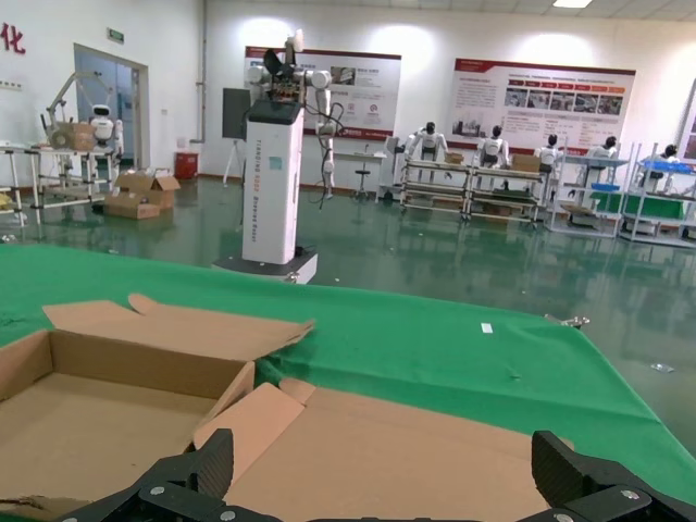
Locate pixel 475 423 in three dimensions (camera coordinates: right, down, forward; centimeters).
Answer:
(13.3, 17.0, 45.0)

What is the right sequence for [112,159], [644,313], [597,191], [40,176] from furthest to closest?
[597,191] → [112,159] → [40,176] → [644,313]

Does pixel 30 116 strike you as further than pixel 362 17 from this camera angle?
No

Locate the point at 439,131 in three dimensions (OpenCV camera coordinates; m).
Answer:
(1.392, -2.061, 6.617)

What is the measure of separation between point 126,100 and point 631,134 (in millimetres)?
7284

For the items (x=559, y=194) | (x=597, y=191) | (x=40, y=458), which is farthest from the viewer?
(x=559, y=194)

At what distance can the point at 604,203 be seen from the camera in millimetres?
5626

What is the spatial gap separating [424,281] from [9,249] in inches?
113.60

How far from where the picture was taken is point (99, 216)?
448.6 cm

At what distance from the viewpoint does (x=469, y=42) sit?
20.584ft

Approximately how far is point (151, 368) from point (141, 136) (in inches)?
259.34

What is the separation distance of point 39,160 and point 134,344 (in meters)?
4.974

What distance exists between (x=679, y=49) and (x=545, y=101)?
187.4cm

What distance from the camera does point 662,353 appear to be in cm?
252.5

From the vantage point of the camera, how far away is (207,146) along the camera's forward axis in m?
7.045

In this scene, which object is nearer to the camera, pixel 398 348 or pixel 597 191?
pixel 398 348

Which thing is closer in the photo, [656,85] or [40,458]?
[40,458]

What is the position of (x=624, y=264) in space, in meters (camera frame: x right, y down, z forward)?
(2.849, 0.014, 4.385)

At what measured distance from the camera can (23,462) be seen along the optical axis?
1.150ft

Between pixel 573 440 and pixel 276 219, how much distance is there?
7.357 feet

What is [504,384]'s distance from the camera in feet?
1.775

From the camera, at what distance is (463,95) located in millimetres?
6438

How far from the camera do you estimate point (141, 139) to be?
611.4cm
